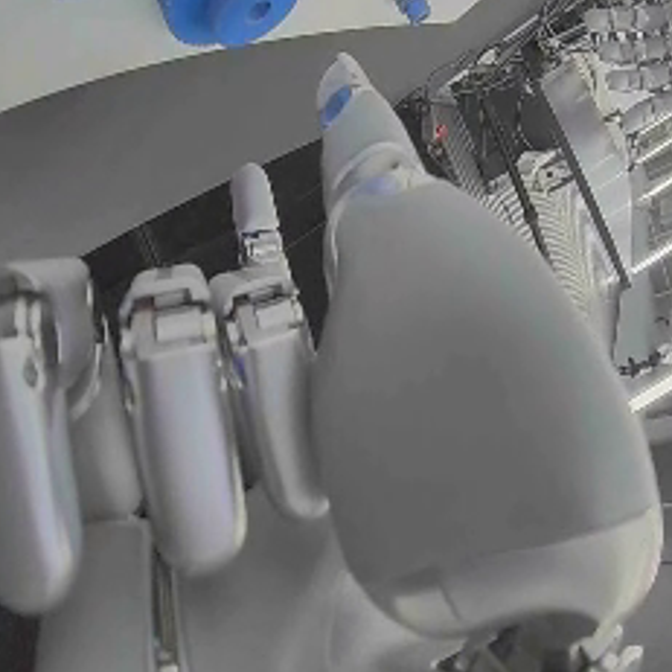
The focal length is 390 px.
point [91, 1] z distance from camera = 3.5 inches
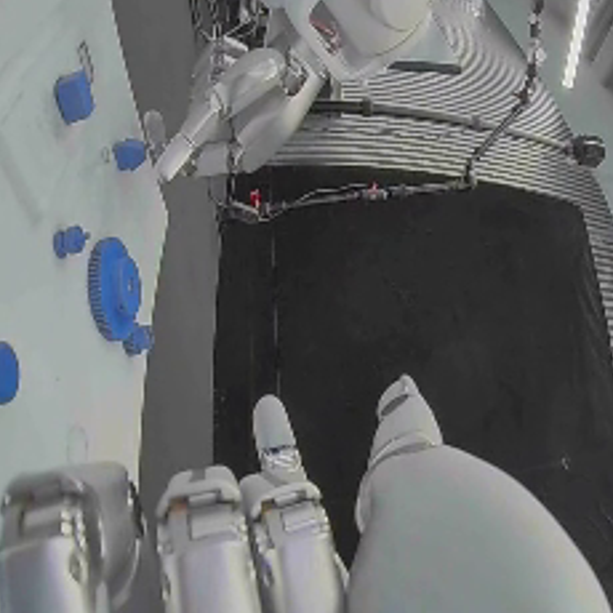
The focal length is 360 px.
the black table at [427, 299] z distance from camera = 39.6 inches
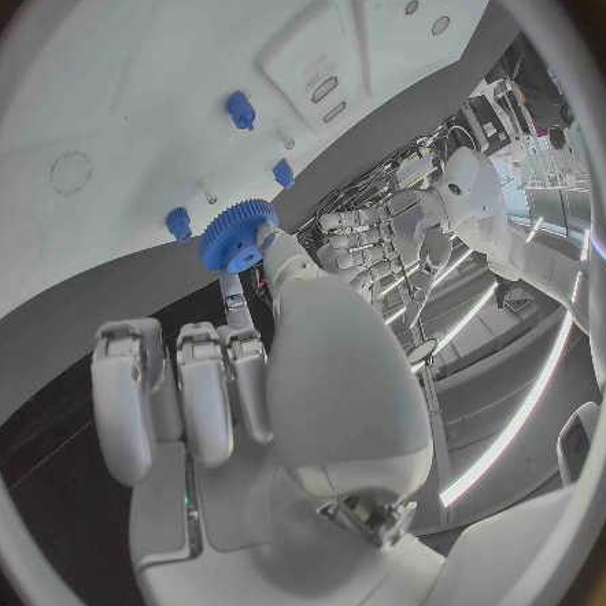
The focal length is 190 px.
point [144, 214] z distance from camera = 4.0 inches
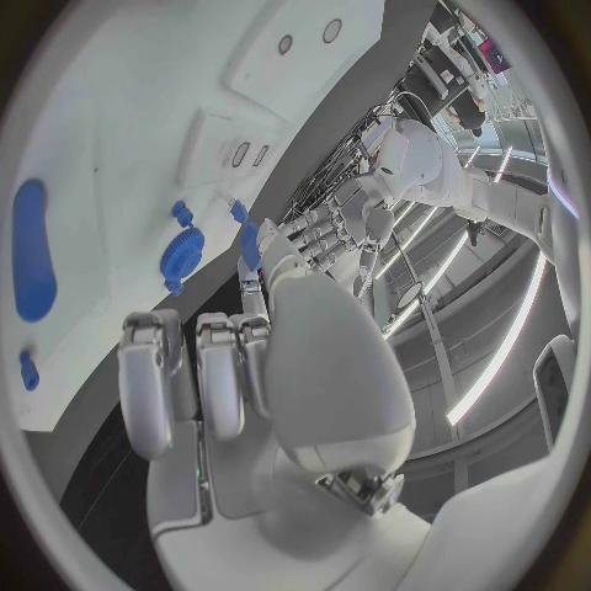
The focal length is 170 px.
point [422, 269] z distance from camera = 134.0 inches
